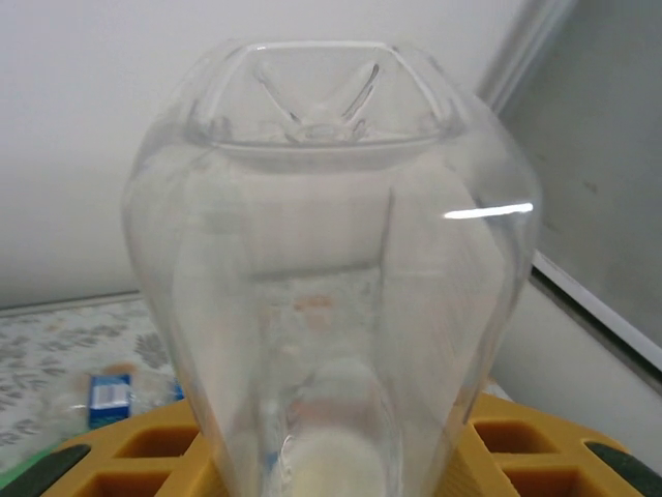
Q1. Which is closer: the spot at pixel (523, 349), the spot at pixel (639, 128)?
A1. The spot at pixel (639, 128).

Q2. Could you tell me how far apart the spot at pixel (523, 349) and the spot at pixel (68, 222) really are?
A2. ~0.870 m.

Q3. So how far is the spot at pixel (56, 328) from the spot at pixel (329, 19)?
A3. ~0.568 m.

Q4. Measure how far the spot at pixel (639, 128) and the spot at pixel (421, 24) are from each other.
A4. ~0.399 m.

